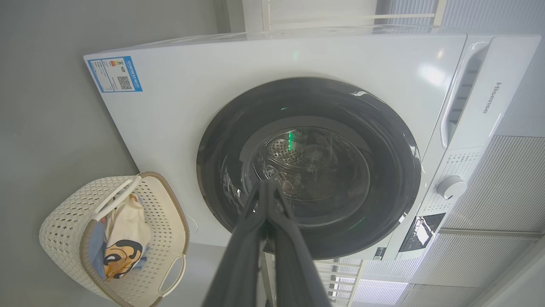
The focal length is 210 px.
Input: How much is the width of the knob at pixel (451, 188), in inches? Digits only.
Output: 2.0
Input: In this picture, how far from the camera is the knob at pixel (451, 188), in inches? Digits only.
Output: 16.3
